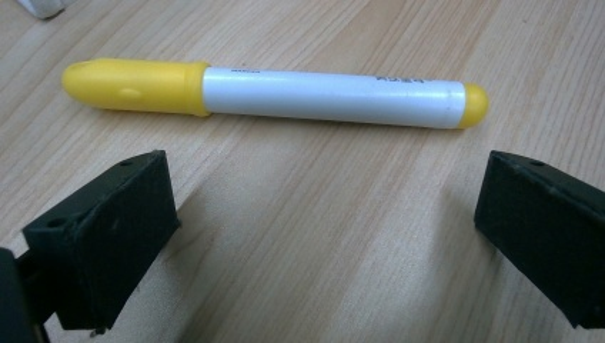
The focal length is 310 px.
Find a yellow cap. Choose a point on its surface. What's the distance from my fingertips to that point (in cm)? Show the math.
Where the fingertips would meet: pixel (330, 177), depth: about 11.2 cm
Yellow cap: pixel (131, 85), depth: about 9.5 cm
Ahead = object depth - fingertip depth = 9.5 - 11.2 = -1.7 cm
Right of the fingertips: about -6.3 cm
Down from the fingertips: about -2.9 cm
Total distance = sqrt(ahead^2 + right^2 + down^2) = sqrt((-1.7)^2 + (-6.3)^2 + (-2.9)^2) = 7.1 cm
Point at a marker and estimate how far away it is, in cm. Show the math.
Location: (200, 89)
Opposite edges: (63, 81), (487, 104)
Span in the image = sqrt((487 - 63)^2 + (104 - 81)^2) = 425 px
True span: about 13.3 cm
Depth = focal length * true span / span in the image = 310 * 13.3 / 425 = 9.7 cm
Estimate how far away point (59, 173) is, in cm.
10.0
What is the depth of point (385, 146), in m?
0.104
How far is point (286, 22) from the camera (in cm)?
12.5
